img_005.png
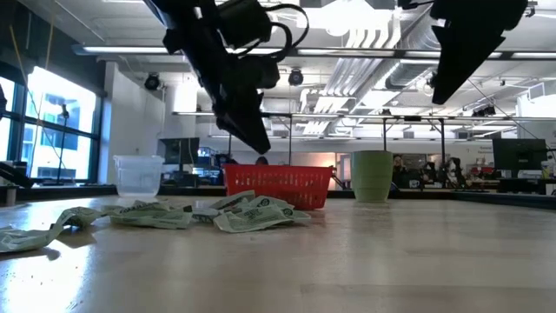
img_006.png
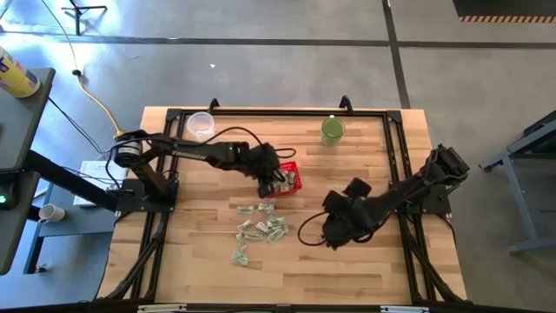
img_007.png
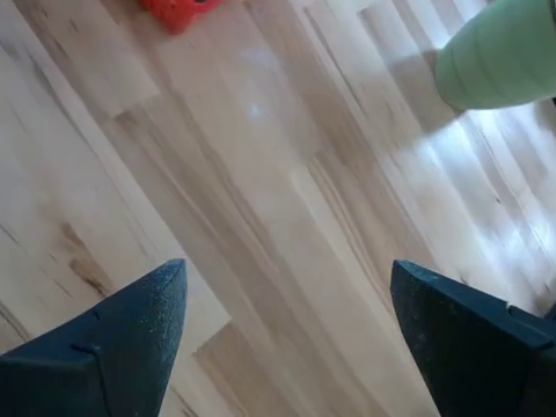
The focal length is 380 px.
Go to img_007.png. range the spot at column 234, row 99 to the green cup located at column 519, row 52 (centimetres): 19.7
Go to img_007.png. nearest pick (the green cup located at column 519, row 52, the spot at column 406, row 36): green cup located at column 519, row 52
